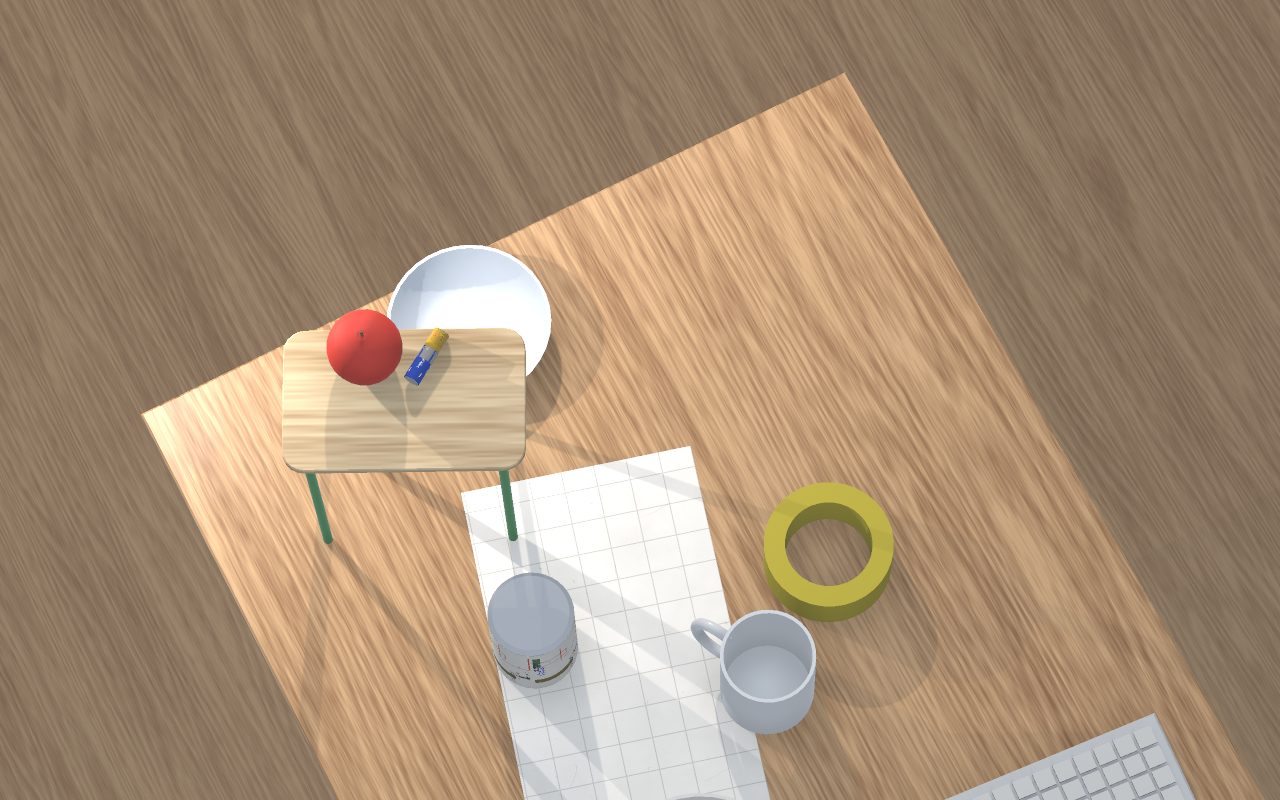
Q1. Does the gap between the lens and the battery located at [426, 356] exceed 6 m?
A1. No

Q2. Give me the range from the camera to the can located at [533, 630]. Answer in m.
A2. About 3.98 m

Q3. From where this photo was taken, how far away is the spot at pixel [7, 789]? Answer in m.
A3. About 5.03 m

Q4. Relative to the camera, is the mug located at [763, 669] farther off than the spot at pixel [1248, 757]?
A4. No

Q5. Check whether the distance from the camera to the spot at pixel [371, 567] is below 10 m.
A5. Yes

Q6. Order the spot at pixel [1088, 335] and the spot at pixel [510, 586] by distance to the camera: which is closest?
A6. The spot at pixel [510, 586]

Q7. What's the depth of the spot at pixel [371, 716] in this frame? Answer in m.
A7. About 4.07 m

